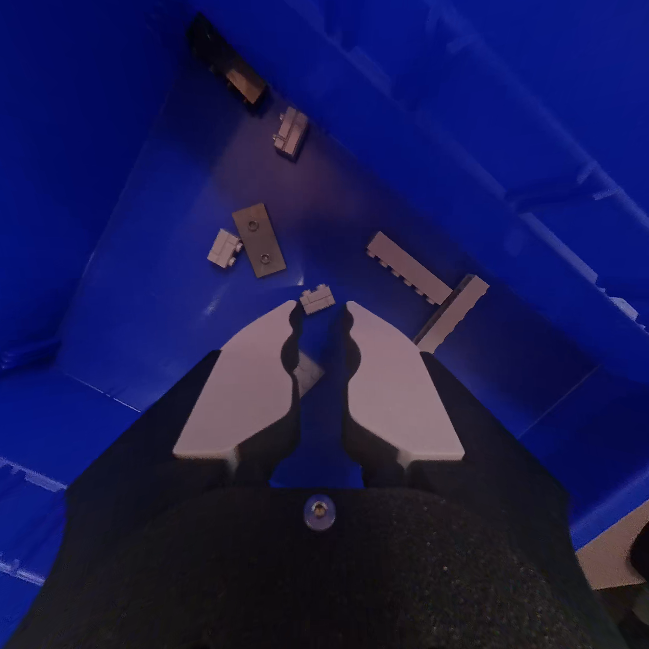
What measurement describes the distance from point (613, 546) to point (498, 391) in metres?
0.177

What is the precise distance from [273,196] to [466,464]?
0.422ft

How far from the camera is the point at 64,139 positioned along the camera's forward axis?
0.312ft

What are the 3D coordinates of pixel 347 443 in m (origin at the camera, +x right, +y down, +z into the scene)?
(0.006, 0.032, 0.074)

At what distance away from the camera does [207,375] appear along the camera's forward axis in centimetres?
8.3

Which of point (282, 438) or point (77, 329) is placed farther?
point (77, 329)

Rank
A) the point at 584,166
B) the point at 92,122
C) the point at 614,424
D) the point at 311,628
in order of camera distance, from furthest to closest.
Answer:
1. the point at 614,424
2. the point at 92,122
3. the point at 584,166
4. the point at 311,628

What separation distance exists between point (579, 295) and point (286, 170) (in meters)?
0.135

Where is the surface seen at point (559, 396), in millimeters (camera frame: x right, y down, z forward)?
(143, 44, 165)

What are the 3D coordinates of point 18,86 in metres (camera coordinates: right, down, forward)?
(-0.086, -0.067, 0.077)

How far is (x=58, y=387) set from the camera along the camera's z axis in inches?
5.77

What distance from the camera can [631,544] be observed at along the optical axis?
206 mm

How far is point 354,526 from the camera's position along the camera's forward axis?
0.047 m

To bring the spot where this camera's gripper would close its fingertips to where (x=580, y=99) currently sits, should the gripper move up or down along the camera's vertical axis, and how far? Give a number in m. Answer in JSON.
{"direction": "up", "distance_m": 0.033}

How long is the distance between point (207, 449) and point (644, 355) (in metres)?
0.173

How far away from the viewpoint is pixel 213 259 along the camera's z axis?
131mm

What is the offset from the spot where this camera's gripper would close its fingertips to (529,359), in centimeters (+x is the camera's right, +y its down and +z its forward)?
(12.0, 2.9, 1.4)

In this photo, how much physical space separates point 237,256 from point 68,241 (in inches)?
2.83

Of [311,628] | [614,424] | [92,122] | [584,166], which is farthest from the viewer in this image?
[614,424]

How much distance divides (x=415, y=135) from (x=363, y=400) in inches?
3.35

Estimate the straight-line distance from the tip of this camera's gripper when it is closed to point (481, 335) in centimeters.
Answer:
9.1

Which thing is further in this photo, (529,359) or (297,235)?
(529,359)

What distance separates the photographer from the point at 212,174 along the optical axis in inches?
4.99

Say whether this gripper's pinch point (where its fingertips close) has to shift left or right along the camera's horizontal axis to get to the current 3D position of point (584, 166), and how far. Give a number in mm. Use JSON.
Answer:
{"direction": "right", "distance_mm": 60}

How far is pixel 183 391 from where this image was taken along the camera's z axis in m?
0.077

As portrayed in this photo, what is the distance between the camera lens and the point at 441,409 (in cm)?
7.4
